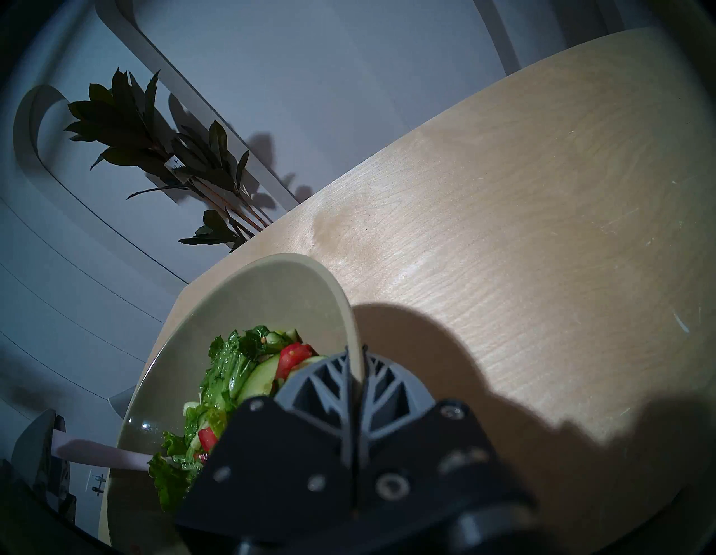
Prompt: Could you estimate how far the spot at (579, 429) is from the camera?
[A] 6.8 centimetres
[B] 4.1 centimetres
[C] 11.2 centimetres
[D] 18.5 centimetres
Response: [C]

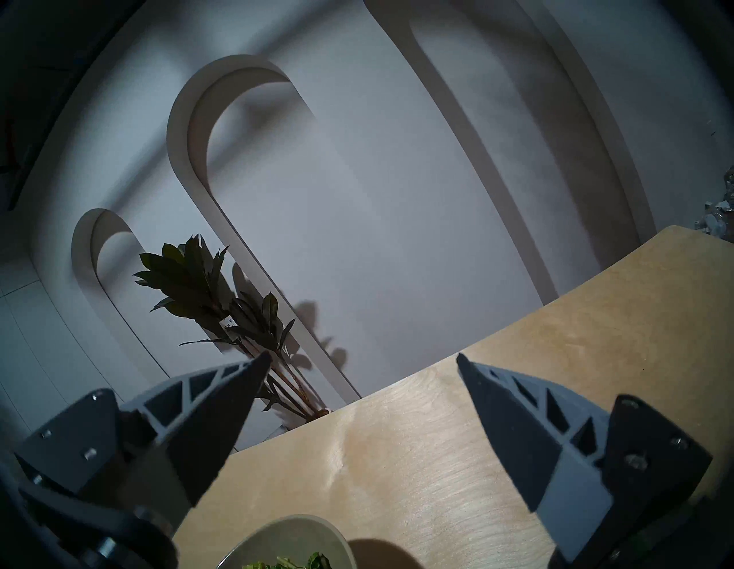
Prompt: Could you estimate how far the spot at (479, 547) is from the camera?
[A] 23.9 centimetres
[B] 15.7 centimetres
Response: [A]

